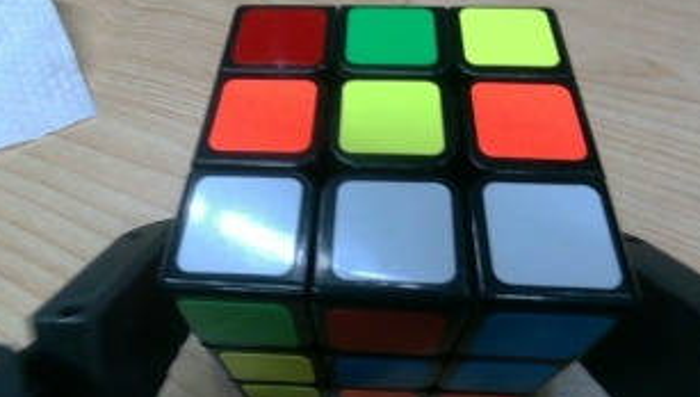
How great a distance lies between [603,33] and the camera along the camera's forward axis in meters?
0.172

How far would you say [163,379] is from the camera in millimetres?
76

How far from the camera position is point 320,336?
0.205 feet

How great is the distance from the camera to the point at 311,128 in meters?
0.068

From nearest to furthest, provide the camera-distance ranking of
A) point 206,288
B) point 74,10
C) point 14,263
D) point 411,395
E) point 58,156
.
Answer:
1. point 206,288
2. point 411,395
3. point 14,263
4. point 58,156
5. point 74,10

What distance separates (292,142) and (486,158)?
0.025m

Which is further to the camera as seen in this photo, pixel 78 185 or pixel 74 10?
pixel 74 10

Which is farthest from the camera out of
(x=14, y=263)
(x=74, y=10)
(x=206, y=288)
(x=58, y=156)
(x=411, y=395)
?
(x=74, y=10)

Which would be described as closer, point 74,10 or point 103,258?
point 103,258

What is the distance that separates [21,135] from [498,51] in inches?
5.51

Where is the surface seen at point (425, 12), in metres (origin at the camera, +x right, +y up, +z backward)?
(0.012, 0.029, -0.081)

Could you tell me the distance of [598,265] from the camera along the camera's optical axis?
0.187ft

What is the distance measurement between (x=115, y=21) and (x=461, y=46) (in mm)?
150

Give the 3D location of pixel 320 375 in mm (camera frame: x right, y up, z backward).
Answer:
(-5, -31, -85)

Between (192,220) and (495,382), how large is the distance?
0.165 ft

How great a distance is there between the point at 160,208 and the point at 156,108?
39 mm

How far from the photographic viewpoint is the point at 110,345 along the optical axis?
62mm

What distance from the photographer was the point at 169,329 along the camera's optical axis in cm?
7.8

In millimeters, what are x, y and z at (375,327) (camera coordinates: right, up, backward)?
(3, -16, -60)

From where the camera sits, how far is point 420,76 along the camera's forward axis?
73 mm

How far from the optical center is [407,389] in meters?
0.089

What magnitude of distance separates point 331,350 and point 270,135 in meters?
0.030

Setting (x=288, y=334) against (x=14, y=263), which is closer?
(x=288, y=334)
